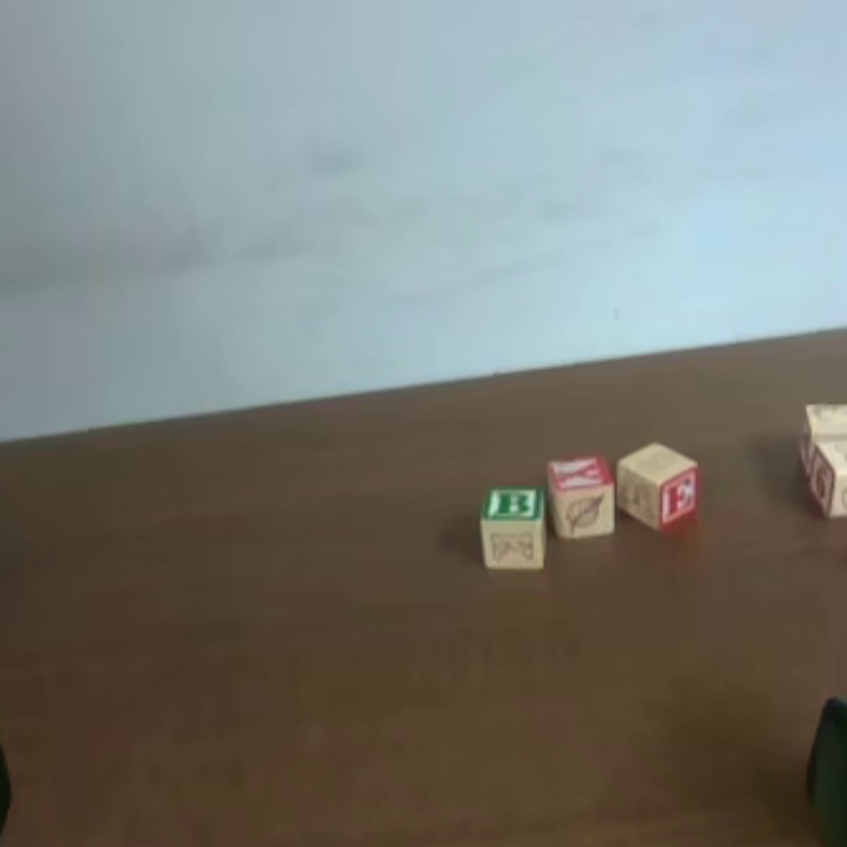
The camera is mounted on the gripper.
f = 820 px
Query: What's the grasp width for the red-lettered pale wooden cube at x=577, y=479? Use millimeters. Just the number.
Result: 32
